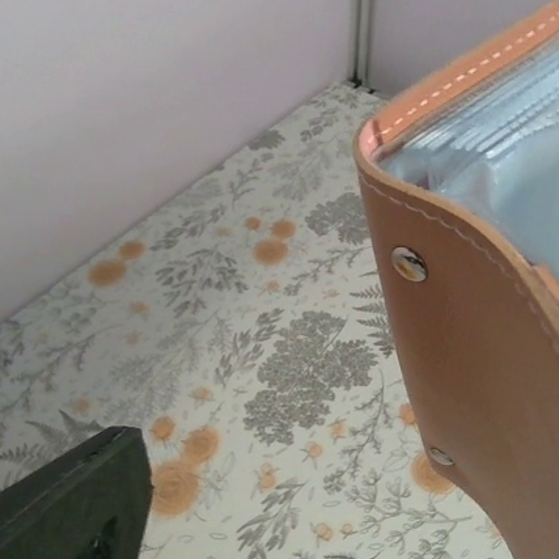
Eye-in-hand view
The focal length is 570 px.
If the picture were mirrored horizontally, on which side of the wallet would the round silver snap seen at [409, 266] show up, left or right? right
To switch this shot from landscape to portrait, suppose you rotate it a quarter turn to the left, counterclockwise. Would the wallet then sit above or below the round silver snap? above
